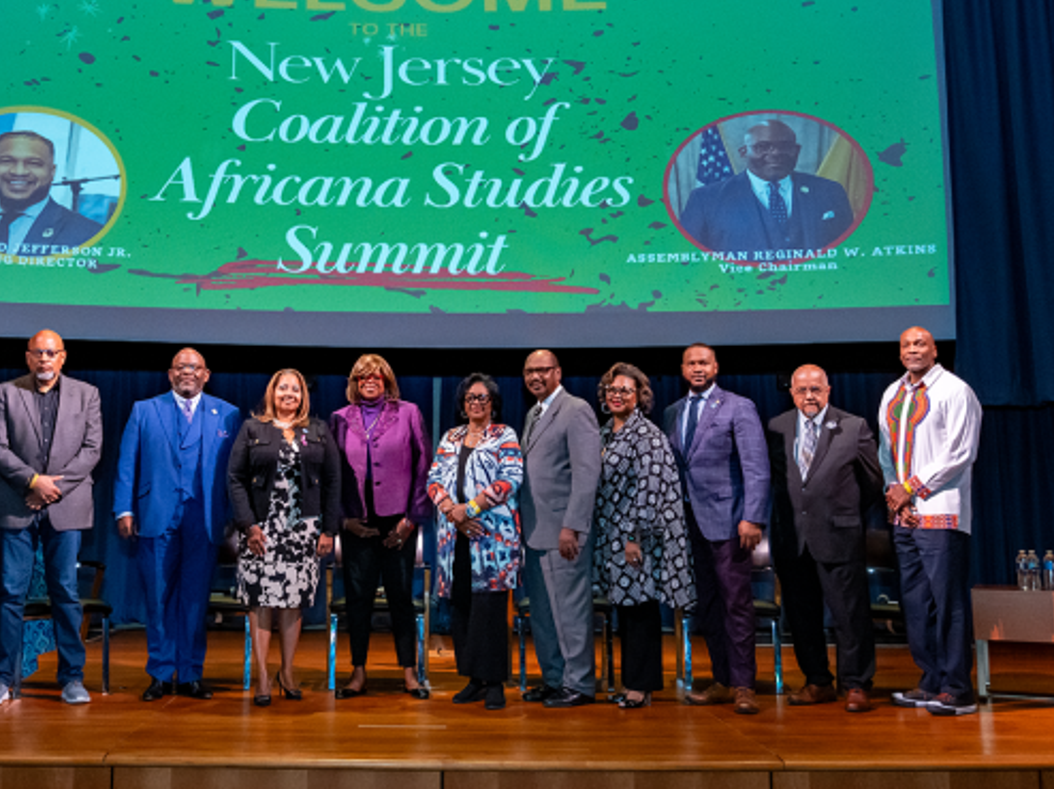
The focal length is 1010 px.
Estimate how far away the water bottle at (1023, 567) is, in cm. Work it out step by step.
Edges: (1022, 548), (1025, 590)
Actual size ≈ 17.6 cm
Size in the image = √((1025 - 1022)² + (590 - 548)²) = 42 px
Depth = focal length · actual size / size in the image = 1010 · 17.6 / 42 = 423.2 cm
